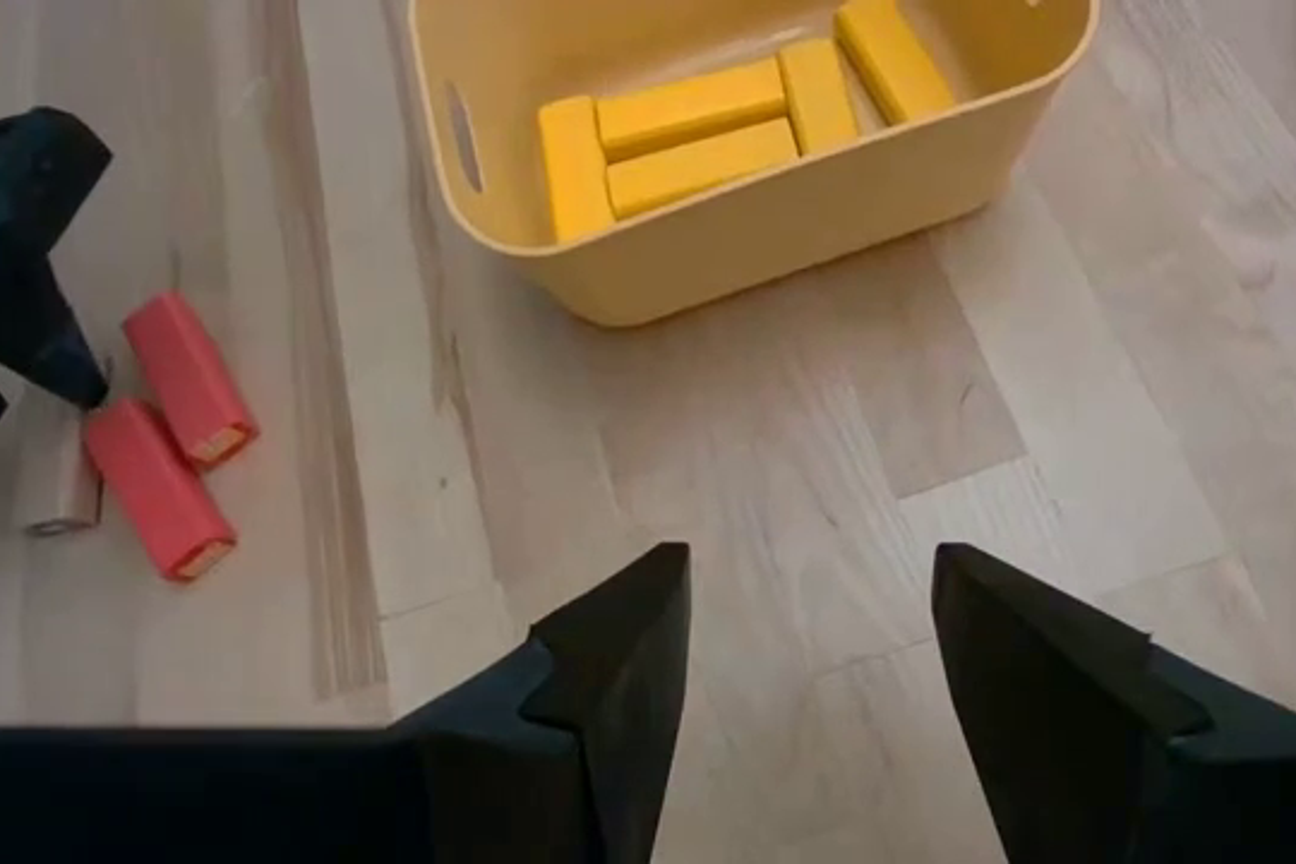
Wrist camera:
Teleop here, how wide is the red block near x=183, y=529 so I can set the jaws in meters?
0.026

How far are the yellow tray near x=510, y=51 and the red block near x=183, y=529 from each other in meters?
0.216

